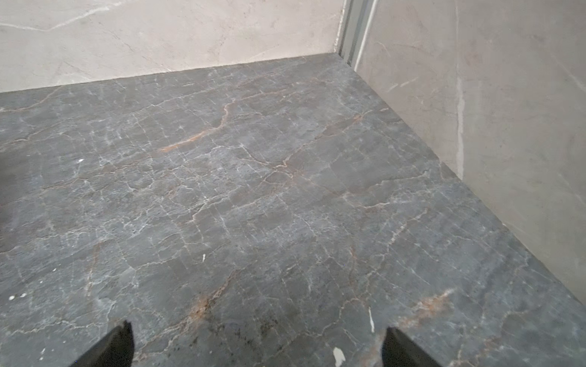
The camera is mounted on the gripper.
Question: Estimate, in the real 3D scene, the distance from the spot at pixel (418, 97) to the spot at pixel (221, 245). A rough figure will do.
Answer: 32 cm

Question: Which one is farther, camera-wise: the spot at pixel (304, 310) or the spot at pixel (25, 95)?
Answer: The spot at pixel (25, 95)

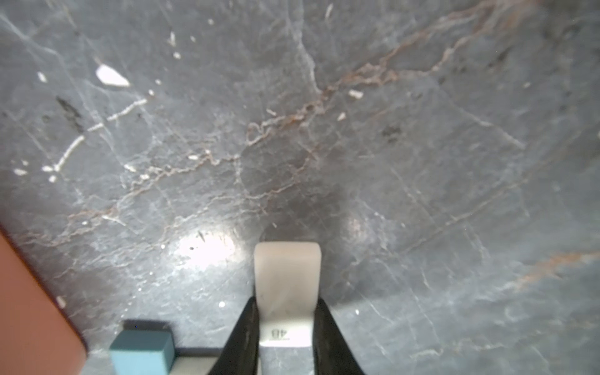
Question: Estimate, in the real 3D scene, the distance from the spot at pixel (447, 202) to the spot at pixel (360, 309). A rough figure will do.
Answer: 6 cm

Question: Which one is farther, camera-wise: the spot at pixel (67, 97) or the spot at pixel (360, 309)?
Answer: The spot at pixel (360, 309)

